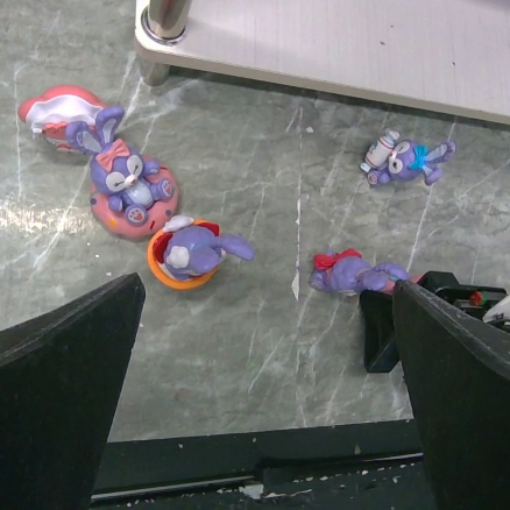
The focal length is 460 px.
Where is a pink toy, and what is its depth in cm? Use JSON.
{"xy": [48, 113], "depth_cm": 27.9}
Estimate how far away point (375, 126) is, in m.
0.44
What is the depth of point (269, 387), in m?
0.36
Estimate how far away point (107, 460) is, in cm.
32.0
